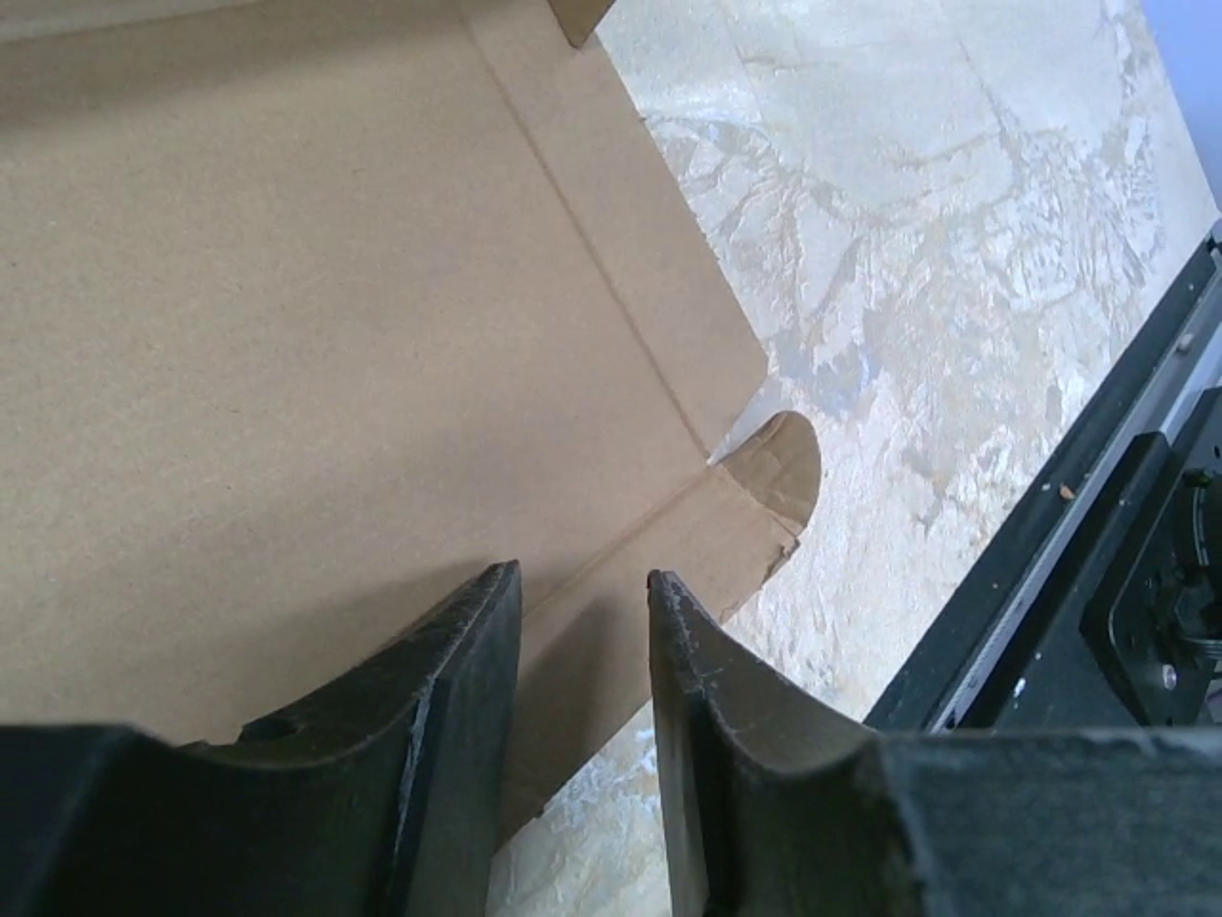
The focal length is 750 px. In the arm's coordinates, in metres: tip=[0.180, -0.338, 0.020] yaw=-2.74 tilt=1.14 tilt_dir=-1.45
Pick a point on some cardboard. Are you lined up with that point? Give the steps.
Cardboard: at (375, 319)
Going straight down, the gripper lands at: (553, 590)
Offset right in the picture ≈ -0.041 m
Offset up in the picture ≈ 0.051 m
Picture right, in the arm's axes = (cos(yaw), sin(yaw)) = (cos(-2.74), sin(-2.74)) = (-0.920, -0.391)
Picture up, in the arm's axes = (-sin(yaw), cos(yaw)) = (0.391, -0.920)
Move = offset right × picture right + offset up × picture up = -0.041 × (-0.920, -0.391) + 0.051 × (0.391, -0.920) = (0.058, -0.031) m
New position = tip + move = (0.180, -0.338) + (0.058, -0.031) = (0.238, -0.369) m
Length of the move = √(0.058² + (-0.031)²) = 0.066 m
Lined up (within 0.02 m)? 0.066 ≥ 0.02, so no
